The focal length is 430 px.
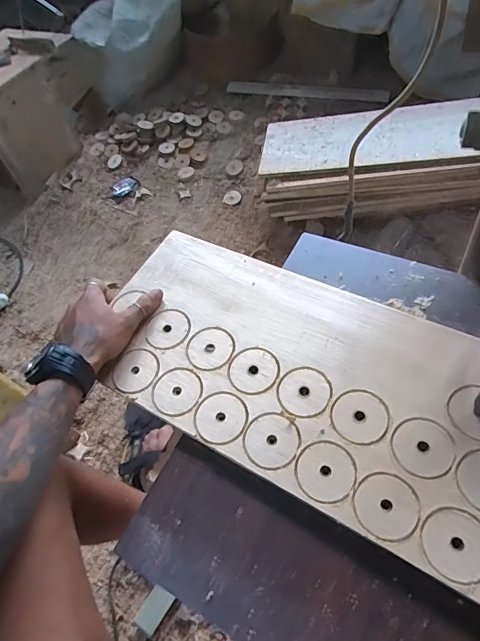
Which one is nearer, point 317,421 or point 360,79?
point 317,421

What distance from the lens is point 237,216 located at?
1.266m

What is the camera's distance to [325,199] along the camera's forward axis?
1.082 metres

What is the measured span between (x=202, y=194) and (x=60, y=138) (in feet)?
1.759

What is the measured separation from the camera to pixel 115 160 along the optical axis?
1469 mm

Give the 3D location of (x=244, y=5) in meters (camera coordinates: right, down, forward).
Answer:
(0.016, -1.247, 1.685)

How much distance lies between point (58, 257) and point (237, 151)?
66.3 cm

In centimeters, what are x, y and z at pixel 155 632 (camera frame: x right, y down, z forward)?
(-15.0, 55.5, 75.7)

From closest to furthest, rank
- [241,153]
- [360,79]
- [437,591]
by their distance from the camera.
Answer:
[437,591]
[241,153]
[360,79]

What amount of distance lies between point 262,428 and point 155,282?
244 millimetres

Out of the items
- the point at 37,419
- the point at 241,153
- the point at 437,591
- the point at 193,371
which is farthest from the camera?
the point at 241,153

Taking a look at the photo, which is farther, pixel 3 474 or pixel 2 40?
pixel 2 40

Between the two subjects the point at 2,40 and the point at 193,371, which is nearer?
the point at 193,371

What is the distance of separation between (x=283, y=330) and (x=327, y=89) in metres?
1.324

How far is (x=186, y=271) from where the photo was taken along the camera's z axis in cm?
56.3

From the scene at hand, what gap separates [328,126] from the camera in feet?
3.860

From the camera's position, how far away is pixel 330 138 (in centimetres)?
113.3

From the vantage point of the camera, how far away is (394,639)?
1.082 ft

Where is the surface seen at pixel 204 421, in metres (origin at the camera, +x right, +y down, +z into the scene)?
(-0.036, 0.103, 0.437)

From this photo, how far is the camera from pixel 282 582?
14.18 inches

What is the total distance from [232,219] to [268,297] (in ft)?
2.623

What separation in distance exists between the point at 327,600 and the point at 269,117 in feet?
4.892

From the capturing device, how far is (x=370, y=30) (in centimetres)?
133.3
